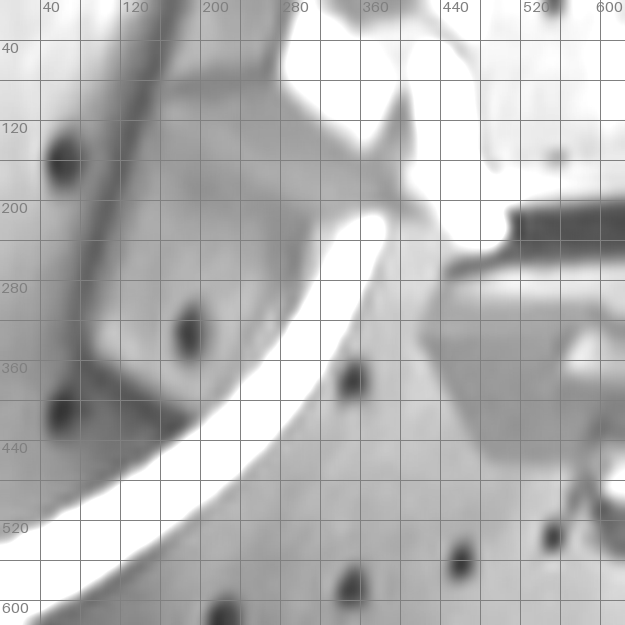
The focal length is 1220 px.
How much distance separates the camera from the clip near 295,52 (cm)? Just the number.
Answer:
14.2
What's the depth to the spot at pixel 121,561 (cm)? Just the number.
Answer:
16.0
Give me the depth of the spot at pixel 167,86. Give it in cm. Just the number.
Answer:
15.9
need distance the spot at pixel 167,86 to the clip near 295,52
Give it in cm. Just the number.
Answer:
2.4
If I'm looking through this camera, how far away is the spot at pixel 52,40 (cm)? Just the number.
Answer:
15.1
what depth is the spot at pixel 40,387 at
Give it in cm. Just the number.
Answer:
15.2
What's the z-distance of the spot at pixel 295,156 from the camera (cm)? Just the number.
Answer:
15.8
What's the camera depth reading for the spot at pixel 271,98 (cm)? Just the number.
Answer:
14.5
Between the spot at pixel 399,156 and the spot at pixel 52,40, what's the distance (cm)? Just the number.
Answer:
4.5
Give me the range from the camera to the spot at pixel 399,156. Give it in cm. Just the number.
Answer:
15.2
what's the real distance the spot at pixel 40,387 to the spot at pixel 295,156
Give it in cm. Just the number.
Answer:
4.0
